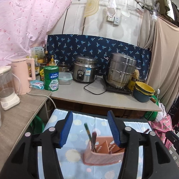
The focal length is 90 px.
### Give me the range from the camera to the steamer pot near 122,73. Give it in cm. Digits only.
72.8

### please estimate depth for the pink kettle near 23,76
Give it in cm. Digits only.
44.7

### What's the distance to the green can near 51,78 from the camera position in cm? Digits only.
59.2

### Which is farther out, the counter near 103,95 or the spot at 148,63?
spot at 148,63

